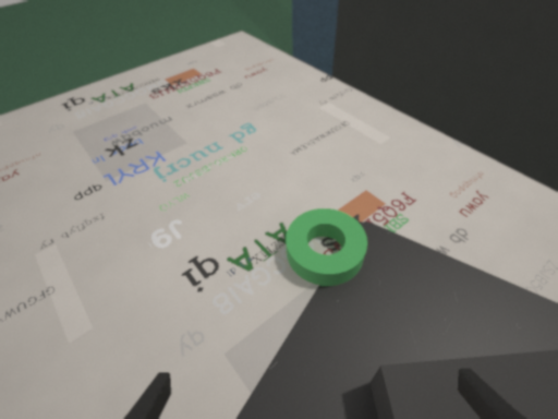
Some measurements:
The block at (443, 398) is how far from the camera?
(A) 11 cm (B) 18 cm

(B) 18 cm

How much distance separates the camera from the point at (312, 343)?
(A) 24 cm (B) 15 cm

(A) 24 cm

Which is closer: the point at (519, 312), the point at (505, 177)?
(A) the point at (505, 177) (B) the point at (519, 312)

(B) the point at (519, 312)

